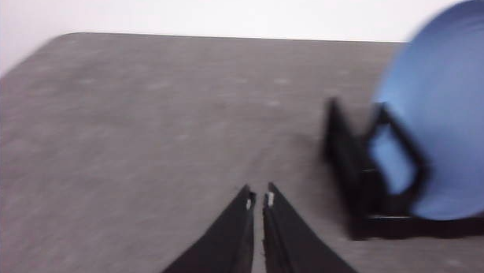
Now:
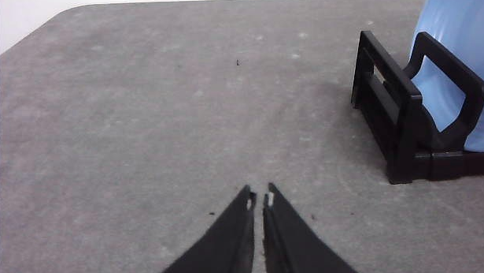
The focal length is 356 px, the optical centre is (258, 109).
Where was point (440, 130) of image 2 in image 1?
[394, 193]
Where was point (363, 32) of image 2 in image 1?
[333, 99]
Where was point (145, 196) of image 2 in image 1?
[130, 241]
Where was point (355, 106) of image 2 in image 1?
[323, 161]
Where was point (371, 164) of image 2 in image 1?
[333, 218]
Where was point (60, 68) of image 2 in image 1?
[51, 100]
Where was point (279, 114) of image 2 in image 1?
[256, 163]
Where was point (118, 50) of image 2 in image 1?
[108, 84]
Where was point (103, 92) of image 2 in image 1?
[93, 130]
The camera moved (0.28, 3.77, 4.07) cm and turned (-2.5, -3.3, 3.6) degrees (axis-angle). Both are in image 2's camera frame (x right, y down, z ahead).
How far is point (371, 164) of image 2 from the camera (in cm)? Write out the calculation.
Match in image 1: (333, 218)
Lens distortion: small
Corrected for the turn = (333, 218) rotated by (2.5, 3.3, -3.6) degrees = (360, 197)
Parallax in y = 197 - 164 = 33 px
Pixels from centre = 197 - 109 = 88 px
Depth = (focal length · move down - pixels from centre · move ahead) / parallax = (356 · 3.77 - 88 · 4.07) / 33 = (1342.12 - 358.16) / 33 = 983.96 / 33 = 29.8 cm
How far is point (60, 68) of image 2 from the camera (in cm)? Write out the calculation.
Match in image 1: (51, 100)
Lens distortion: small
Corrected for the turn = (51, 100) rotated by (2.5, 3.3, -3.6) degrees = (77, 97)
Parallax in y = 97 - 68 = 29 px
Pixels from centre = 97 - 109 = -12 px
Depth = (focal length · move down - pixels from centre · move ahead) / parallax = (356 · 3.77 - (-12) · 4.07) / 29 = (1342.12 - (-48.84)) / 29 = 1390.96 / 29 = 48.0 cm
